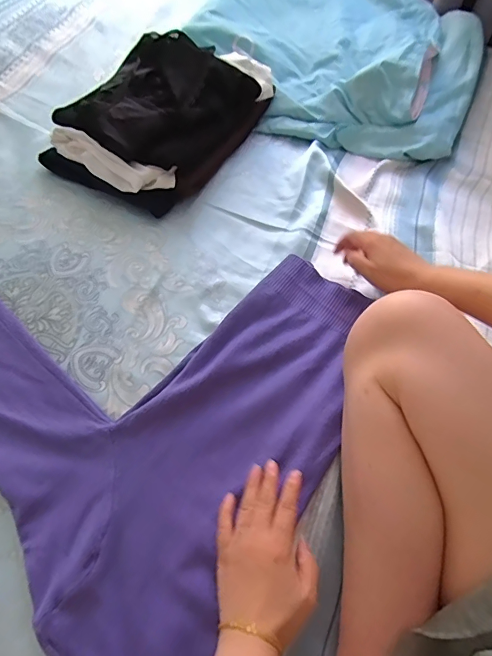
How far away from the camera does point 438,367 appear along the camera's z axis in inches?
14.71

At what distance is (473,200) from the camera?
2.292ft

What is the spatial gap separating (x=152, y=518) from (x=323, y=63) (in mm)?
856

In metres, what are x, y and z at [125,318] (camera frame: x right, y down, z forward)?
(-0.159, -0.012, 0.562)

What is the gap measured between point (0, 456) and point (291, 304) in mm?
384

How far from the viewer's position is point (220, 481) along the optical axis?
459mm

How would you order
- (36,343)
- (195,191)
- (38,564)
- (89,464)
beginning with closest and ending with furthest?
(38,564) < (89,464) < (36,343) < (195,191)

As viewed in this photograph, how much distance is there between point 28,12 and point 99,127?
605 millimetres

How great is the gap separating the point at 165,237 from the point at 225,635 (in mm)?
495

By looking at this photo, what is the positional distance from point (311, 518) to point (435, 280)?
287mm

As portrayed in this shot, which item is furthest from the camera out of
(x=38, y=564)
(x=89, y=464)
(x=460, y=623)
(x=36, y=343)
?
(x=36, y=343)

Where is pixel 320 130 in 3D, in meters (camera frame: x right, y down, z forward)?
(0.131, -0.347, 0.748)

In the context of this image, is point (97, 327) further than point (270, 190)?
No

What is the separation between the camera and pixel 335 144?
74.9 cm

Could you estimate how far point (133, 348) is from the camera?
1.772ft

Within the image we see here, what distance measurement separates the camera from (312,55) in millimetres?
847

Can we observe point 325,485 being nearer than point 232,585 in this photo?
No

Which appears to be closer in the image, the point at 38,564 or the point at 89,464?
the point at 38,564

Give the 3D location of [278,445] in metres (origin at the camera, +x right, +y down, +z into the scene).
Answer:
(0.036, 0.133, 0.481)

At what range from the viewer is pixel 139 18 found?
37.28 inches

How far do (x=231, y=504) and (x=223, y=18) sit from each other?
0.921 meters

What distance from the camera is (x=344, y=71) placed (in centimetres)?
82.1

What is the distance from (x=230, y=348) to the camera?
0.521 m
